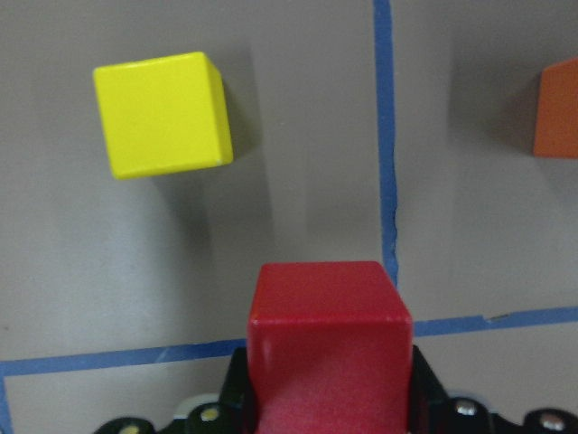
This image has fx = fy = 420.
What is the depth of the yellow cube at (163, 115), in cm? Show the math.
Physical size: about 5.0 cm
Endpoints: (154, 58), (173, 173)
Size in the image = sqrt((173 - 154)^2 + (173 - 58)^2) = 117 px
Depth = focal length * physical size / size in the image = 420 * 5.0 / 117 = 17.9 cm
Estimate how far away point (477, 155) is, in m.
0.236
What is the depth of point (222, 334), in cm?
25.0
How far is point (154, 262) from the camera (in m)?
0.243
